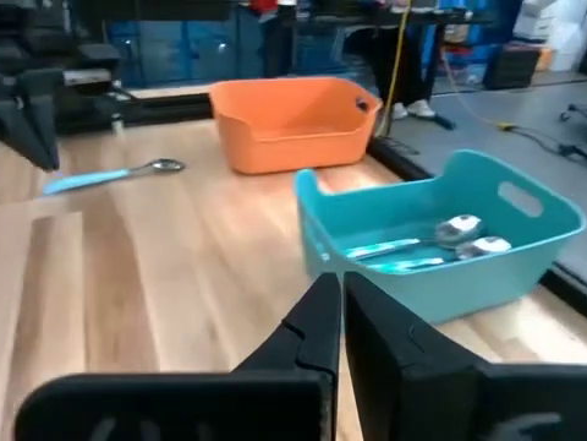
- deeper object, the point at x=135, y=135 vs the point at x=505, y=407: the point at x=135, y=135
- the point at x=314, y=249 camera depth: 0.302 metres
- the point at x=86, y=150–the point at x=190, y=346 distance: 0.367 metres
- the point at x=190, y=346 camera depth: 0.280 metres
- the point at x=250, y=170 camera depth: 0.486 metres
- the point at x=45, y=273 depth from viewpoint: 0.334 metres
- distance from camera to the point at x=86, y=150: 0.529 metres
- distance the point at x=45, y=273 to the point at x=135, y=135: 0.297 metres
